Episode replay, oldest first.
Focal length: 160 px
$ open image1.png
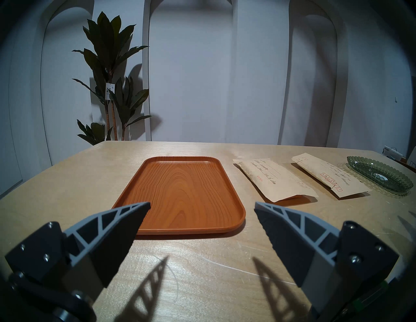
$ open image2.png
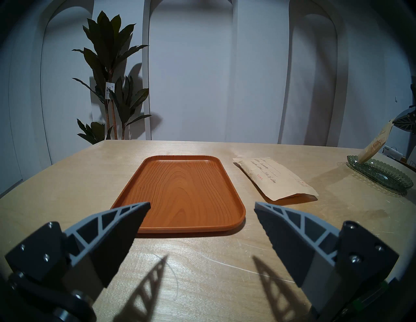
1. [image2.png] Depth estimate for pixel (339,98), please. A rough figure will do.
Approx. 161 cm
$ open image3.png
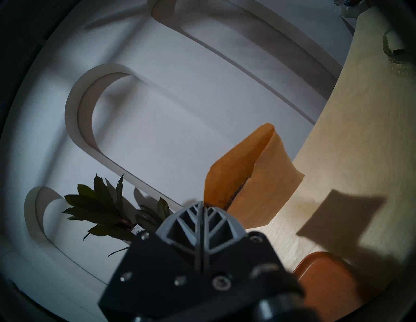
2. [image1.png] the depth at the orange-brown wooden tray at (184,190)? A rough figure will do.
Approx. 26 cm
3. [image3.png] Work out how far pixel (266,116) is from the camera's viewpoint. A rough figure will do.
Approx. 135 cm
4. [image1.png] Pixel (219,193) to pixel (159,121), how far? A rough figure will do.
Approx. 151 cm
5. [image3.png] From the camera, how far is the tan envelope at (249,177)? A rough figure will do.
Approx. 14 cm
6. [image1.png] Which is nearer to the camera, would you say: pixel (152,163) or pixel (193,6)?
Pixel (152,163)
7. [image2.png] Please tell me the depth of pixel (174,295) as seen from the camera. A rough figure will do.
Approx. 11 cm
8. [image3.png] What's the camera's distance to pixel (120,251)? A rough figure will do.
Approx. 150 cm
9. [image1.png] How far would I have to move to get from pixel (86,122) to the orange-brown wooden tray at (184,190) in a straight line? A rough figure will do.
Approx. 185 cm
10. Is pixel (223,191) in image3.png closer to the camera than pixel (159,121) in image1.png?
Yep
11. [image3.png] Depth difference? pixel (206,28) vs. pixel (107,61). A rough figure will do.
Approx. 25 cm
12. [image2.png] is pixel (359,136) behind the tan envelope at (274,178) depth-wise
Yep
